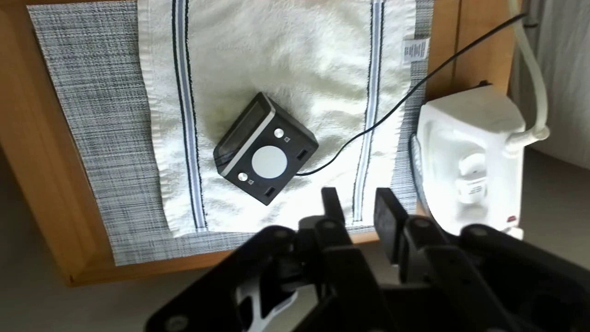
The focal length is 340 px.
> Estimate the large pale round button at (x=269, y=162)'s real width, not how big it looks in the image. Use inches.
~1.6 inches
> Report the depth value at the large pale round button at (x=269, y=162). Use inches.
~15.2 inches
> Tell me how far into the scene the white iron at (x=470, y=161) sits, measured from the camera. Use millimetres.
~421 millimetres
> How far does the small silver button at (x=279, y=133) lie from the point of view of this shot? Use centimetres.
~37.3 centimetres
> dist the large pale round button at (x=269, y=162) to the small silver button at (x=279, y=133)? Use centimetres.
~3.7 centimetres
